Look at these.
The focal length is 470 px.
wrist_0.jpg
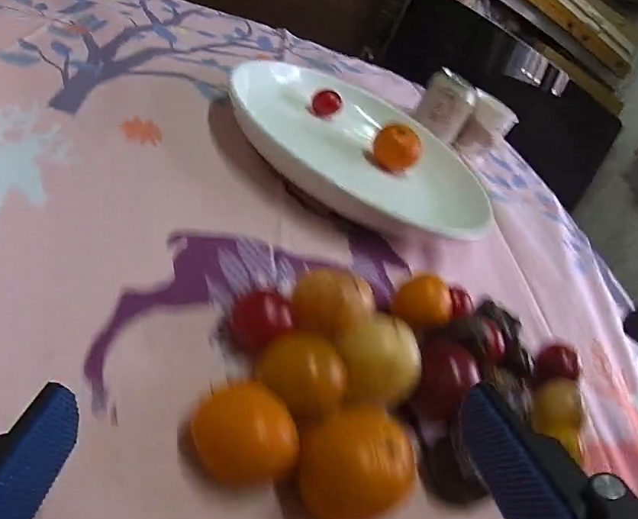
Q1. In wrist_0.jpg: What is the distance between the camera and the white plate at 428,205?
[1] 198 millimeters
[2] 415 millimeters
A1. 2

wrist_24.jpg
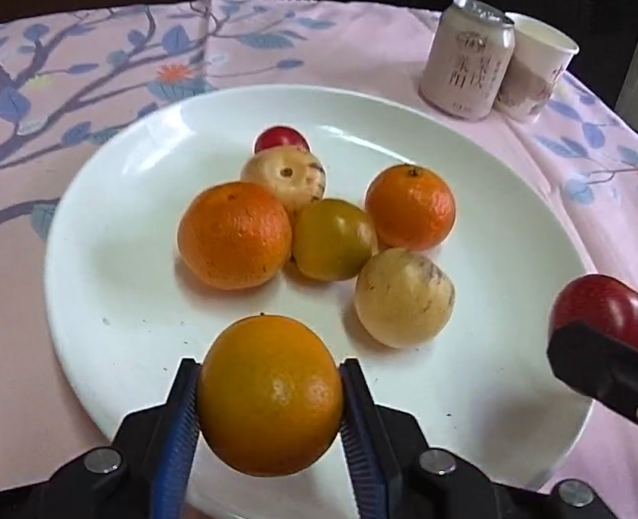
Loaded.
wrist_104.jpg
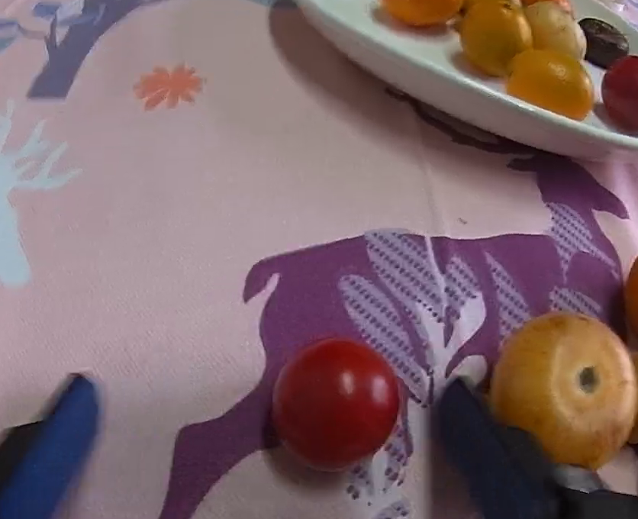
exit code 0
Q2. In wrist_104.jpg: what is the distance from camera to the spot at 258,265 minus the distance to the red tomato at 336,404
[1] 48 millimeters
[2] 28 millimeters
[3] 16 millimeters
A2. 1

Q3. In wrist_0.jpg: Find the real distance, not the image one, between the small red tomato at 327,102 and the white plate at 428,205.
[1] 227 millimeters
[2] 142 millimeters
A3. 2

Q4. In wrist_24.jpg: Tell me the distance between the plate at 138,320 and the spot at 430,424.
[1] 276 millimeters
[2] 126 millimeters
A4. 2

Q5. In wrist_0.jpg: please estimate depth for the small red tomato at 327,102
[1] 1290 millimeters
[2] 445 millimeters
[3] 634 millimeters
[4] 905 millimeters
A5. 2

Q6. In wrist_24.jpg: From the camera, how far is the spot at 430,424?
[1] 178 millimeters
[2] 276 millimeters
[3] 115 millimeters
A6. 1

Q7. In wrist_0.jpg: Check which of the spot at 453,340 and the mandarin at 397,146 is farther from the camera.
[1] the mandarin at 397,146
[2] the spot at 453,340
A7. 1

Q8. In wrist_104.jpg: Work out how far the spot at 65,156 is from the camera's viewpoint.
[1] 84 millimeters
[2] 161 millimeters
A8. 2

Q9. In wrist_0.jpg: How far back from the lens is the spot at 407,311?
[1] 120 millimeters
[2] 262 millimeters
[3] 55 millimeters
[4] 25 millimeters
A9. 2

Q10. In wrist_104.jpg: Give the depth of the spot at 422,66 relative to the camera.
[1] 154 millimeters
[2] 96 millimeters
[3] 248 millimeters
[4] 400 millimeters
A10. 1

